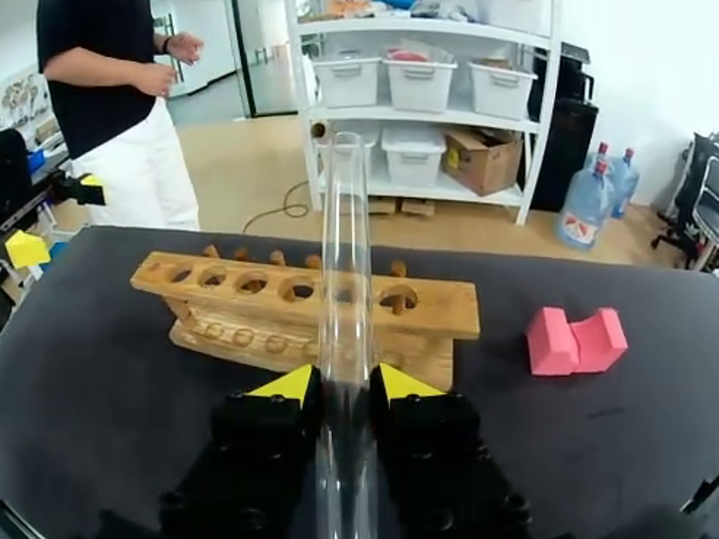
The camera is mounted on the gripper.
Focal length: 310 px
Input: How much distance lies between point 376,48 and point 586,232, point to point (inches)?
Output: 59.2 in
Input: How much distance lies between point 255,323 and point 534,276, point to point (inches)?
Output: 10.8 in
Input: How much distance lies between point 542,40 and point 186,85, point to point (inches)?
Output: 169.5 in
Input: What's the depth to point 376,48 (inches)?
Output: 54.5 in
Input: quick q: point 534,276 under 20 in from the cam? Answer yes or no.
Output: yes
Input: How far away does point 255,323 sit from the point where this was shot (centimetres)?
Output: 24.4 cm
